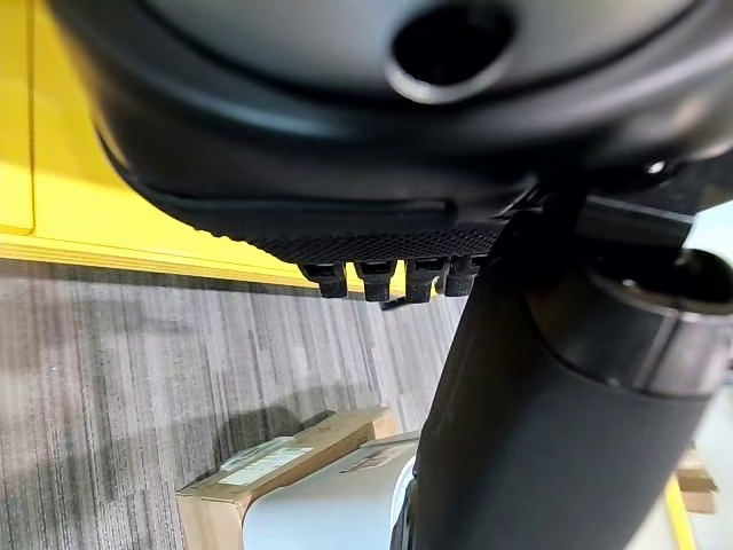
depth of the spot at (8, 418)
[millimetres] Just the number.

457

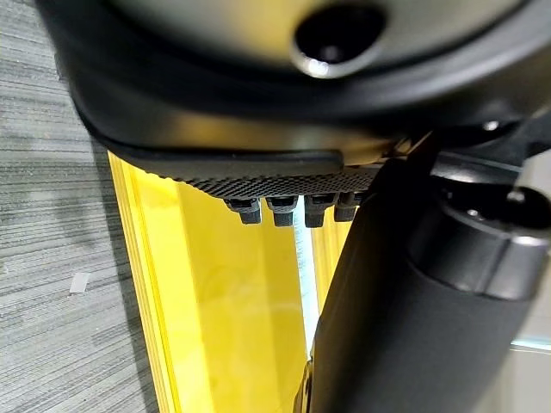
depth of the spot at (325, 161)
[millimetres] Just the number.

62

